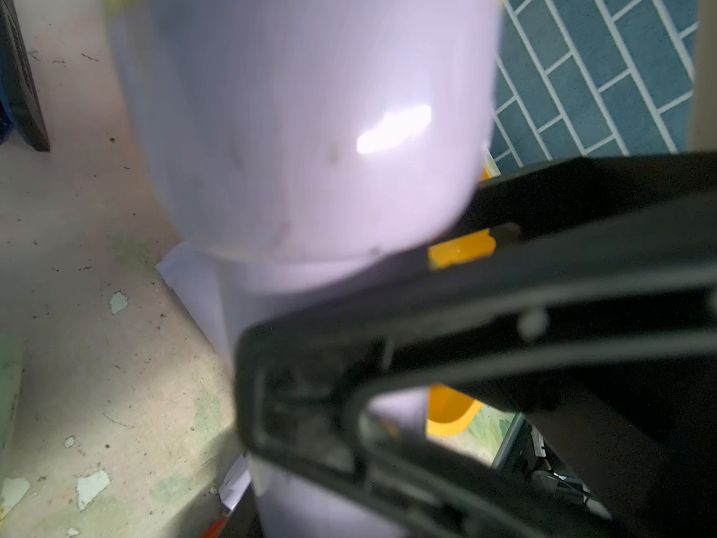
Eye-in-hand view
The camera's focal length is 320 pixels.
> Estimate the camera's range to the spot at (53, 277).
173 millimeters.
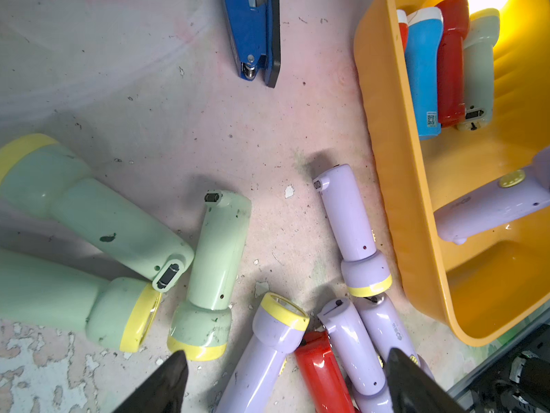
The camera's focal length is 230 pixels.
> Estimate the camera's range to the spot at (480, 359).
310 millimeters.
